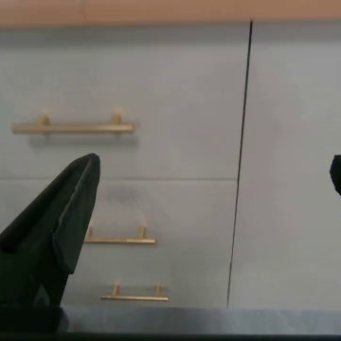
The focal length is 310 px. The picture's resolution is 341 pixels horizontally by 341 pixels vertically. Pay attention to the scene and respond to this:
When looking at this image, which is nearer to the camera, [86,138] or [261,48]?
[261,48]

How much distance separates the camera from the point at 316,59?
282 millimetres

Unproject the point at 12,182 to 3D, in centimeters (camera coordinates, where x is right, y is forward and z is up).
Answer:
(-22.9, 46.9, -1.7)

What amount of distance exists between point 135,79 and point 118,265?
43.0 centimetres

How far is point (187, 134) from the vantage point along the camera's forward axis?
375mm

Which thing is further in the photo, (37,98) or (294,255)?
(294,255)

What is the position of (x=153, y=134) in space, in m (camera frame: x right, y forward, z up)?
(-0.020, 0.380, 0.045)

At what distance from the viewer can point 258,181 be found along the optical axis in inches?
16.76

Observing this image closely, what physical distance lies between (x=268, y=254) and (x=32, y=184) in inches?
16.64

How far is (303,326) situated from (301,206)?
0.490 m

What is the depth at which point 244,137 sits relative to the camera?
1.208ft

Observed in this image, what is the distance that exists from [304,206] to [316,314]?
497 millimetres

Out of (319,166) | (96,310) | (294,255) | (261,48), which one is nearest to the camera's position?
(261,48)

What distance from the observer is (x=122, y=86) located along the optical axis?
333 millimetres

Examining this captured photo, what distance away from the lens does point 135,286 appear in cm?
70.0

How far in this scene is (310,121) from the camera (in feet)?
1.110

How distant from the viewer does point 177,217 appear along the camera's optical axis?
0.503m
